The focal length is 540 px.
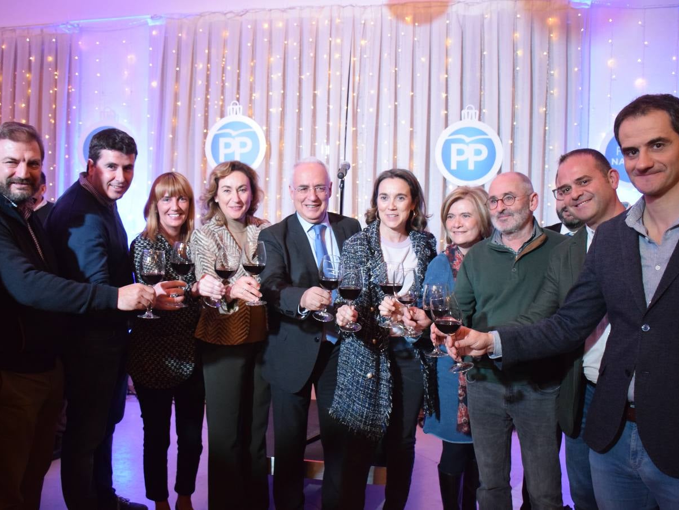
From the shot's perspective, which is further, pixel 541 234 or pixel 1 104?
pixel 1 104

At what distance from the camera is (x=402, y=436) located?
2602 millimetres

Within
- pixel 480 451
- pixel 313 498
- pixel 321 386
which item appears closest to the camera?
pixel 480 451

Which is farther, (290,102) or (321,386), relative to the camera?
(290,102)

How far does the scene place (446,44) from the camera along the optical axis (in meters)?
5.53

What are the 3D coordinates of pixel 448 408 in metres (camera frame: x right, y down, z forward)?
(0.52, 0.73, 2.54)

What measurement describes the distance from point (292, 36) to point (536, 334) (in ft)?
15.7

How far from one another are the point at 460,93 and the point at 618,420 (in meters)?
4.47

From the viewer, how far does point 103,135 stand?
2.70 m

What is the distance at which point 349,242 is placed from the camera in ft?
8.84

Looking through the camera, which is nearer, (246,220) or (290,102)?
(246,220)

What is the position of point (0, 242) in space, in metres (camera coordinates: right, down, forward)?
(-1.32, -0.05, 2.08)

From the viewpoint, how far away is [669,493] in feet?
4.94

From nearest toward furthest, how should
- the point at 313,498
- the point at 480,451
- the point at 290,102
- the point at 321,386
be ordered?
the point at 480,451
the point at 321,386
the point at 313,498
the point at 290,102

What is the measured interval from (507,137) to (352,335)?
3.65 meters

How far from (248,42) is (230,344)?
420 centimetres

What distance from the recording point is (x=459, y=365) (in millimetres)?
2089

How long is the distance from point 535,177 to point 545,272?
340cm

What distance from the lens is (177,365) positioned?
107 inches

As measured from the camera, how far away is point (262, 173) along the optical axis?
5.86 meters

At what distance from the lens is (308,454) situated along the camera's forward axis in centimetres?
332

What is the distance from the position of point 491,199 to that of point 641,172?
2.89 ft

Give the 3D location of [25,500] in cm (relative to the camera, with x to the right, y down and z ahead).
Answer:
(-133, 104, 227)
